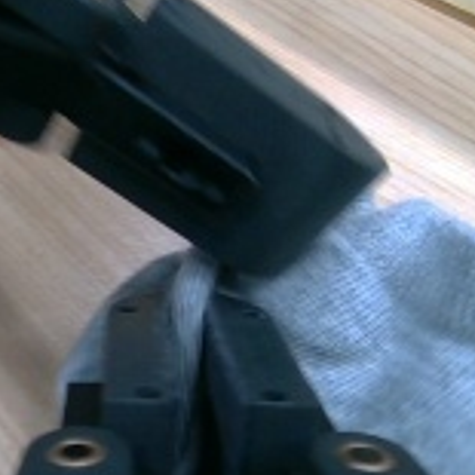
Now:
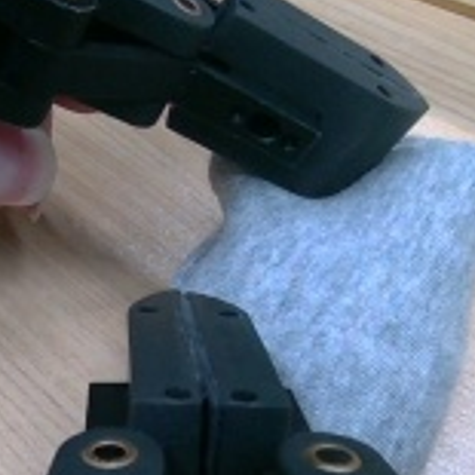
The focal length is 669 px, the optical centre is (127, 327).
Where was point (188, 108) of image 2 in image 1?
moved
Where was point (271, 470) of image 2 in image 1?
on the gripper
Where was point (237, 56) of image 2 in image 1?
moved
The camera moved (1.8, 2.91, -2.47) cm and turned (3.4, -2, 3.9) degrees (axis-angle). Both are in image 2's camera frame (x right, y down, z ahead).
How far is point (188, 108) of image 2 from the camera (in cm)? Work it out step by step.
Same point in image 1: it moved, so can't triangulate
Depth by eye ≈ 10.5 cm
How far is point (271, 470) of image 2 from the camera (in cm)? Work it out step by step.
Same point in image 1: it moves with the camera, so can't triangulate
Depth by eye ≈ 7.2 cm
